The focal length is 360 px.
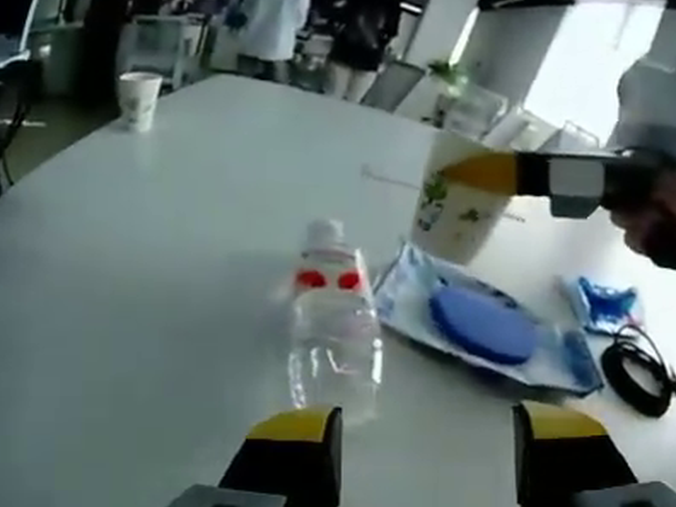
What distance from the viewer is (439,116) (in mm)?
3205

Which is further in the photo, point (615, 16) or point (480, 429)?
point (615, 16)

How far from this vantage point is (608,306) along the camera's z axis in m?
0.360

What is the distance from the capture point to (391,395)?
0.727ft

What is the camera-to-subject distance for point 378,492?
162 millimetres

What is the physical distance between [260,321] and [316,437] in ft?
0.537

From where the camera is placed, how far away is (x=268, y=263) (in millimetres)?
307

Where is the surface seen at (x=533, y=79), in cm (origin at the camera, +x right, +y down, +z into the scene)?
(234.8, -224.2, 369.5)

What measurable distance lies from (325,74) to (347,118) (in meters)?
2.095

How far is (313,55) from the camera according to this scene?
9.991ft

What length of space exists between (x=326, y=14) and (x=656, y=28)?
3.106 m

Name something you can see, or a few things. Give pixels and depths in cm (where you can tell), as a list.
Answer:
- water bottle (335,333)
- paper cup (454,202): 22.3 cm
- blue plate (482,325): 28.7 cm
- white table (75,332)

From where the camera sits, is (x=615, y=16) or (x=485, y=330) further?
(x=615, y=16)

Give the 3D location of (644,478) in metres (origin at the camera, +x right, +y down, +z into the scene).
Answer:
(0.231, 0.187, 0.168)

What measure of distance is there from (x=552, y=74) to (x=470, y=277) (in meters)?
4.397

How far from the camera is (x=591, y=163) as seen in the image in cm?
15.5

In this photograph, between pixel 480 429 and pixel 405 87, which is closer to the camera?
pixel 480 429

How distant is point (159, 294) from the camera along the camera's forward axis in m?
0.245
